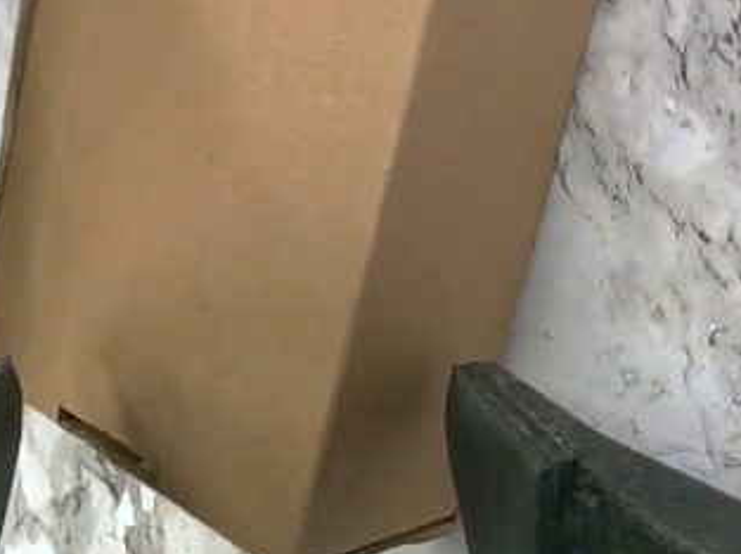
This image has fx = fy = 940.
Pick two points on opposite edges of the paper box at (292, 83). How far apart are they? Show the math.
Real size ≈ 10.5 cm
Edge pixels: (22, 12), (556, 153)
Size in pixels = sqrt((556 - 22)^2 + (153 - 12)^2) = 552 px
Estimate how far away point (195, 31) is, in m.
0.152
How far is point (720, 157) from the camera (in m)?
0.148
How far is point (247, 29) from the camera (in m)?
0.145
